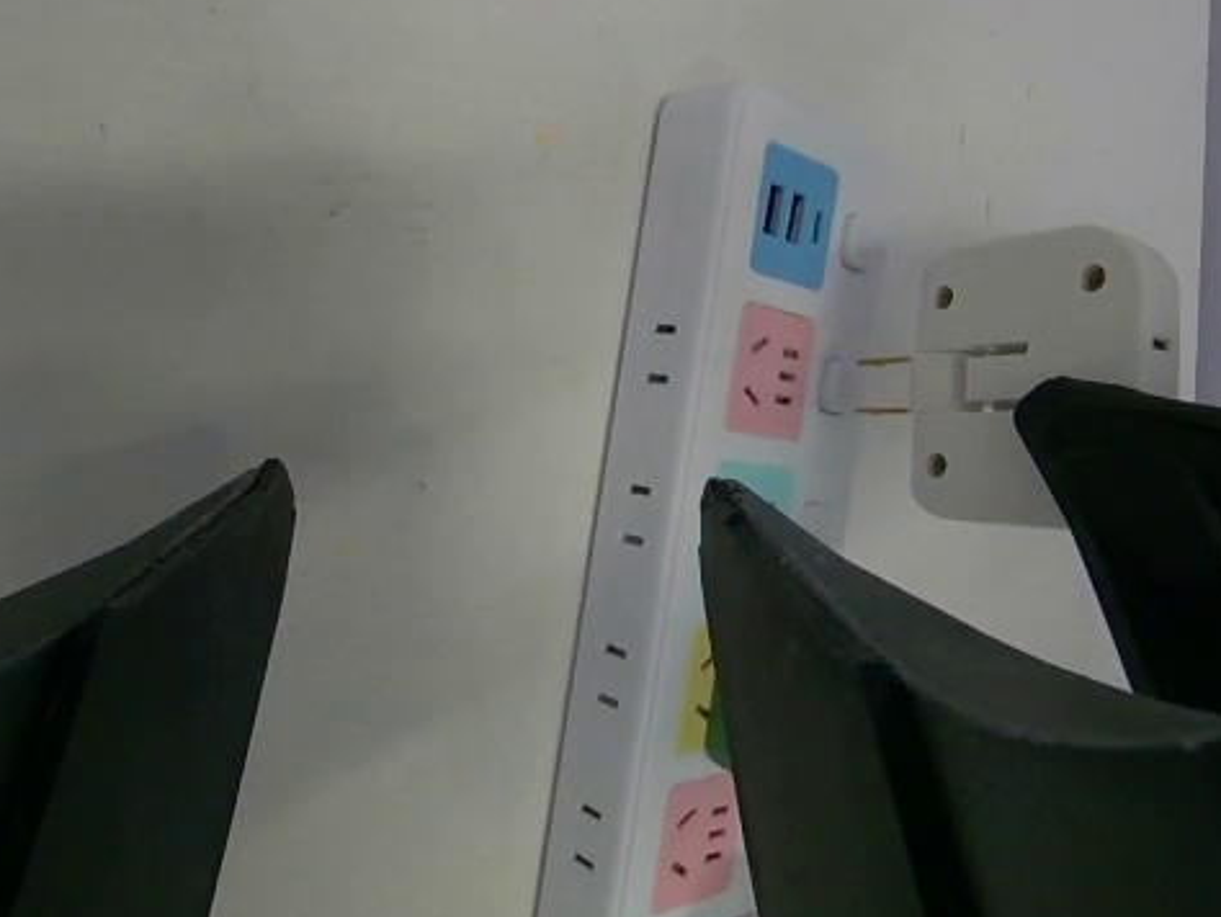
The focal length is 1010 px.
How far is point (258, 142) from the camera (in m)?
0.200
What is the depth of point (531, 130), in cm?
24.5
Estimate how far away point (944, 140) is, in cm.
37.4
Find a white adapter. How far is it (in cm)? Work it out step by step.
Pixel: (1078, 300)
Opposite edges: (913, 376), (1175, 376)
Size in the image = 1175 − 913 = 262 px
True size ≈ 5.4 cm
Depth = focal length × true size / size in the image = 1010 × 5.4 / 262 = 20.8 cm
